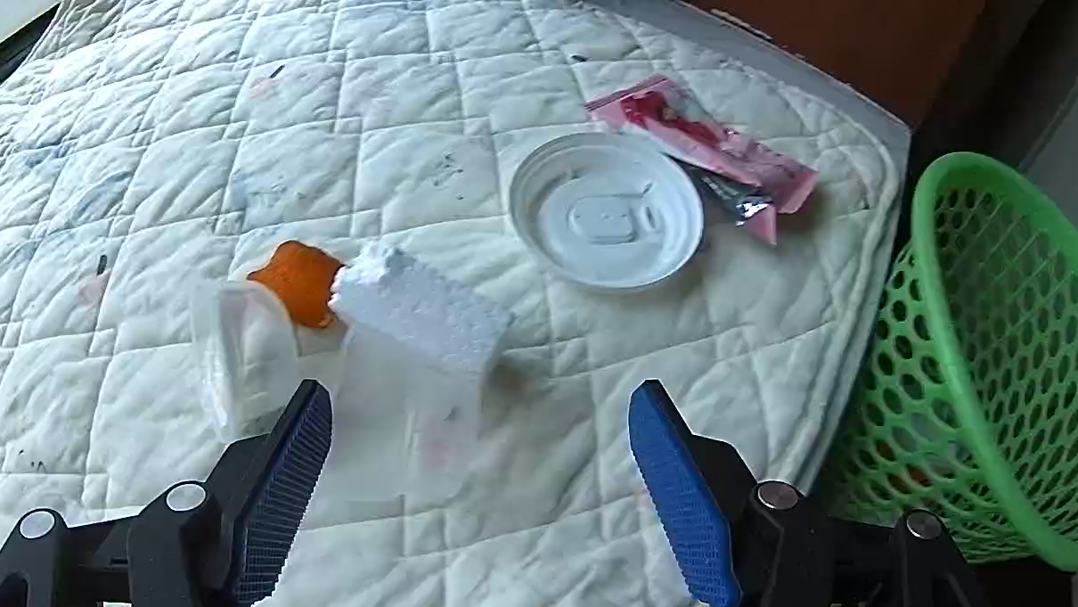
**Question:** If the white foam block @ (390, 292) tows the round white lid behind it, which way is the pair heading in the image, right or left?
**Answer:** left

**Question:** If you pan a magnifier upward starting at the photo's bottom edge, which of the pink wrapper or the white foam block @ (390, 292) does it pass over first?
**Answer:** the white foam block

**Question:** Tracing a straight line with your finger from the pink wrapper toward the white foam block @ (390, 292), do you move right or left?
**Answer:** left

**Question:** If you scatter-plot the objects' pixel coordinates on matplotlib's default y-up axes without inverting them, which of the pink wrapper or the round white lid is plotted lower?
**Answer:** the pink wrapper

